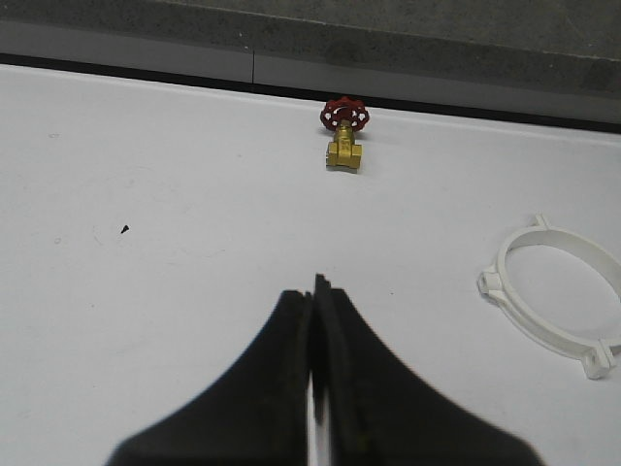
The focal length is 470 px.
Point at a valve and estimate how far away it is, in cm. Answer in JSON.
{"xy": [343, 116], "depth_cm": 50.9}
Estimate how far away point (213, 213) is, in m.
0.431
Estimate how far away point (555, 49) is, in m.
0.509
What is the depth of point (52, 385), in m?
0.312
